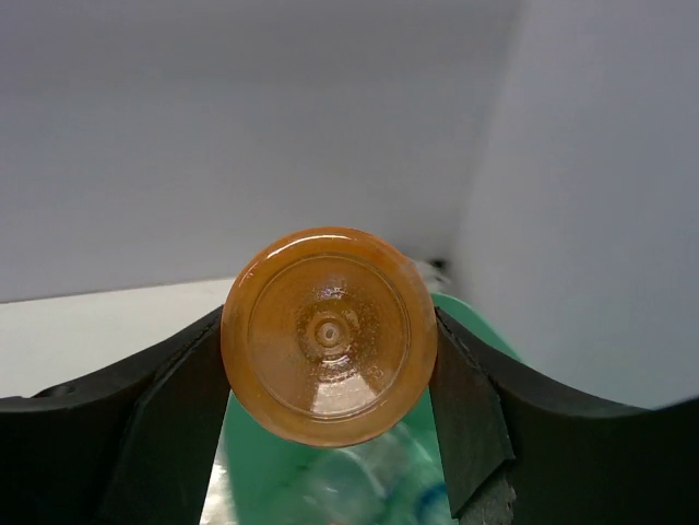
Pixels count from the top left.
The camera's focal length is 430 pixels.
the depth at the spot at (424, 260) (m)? Around 0.700 meters.
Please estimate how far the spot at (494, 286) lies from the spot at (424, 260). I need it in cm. Around 15.9 centimeters.
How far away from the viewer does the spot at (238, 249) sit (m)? Around 0.614 meters.
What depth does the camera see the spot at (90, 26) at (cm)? Around 37.3 centimeters.
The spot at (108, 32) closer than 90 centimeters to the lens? Yes.
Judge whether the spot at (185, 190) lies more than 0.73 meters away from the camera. No.
